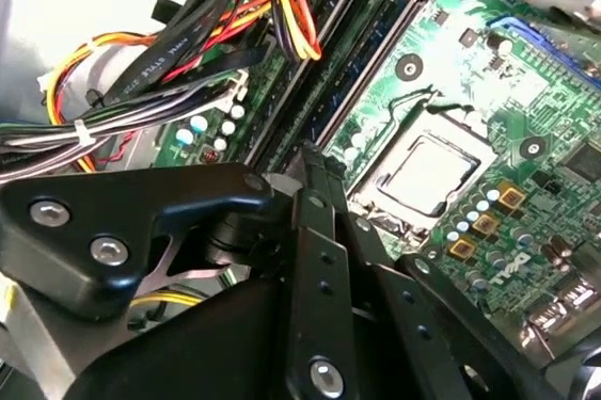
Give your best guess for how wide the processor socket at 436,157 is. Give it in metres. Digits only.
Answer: 0.06
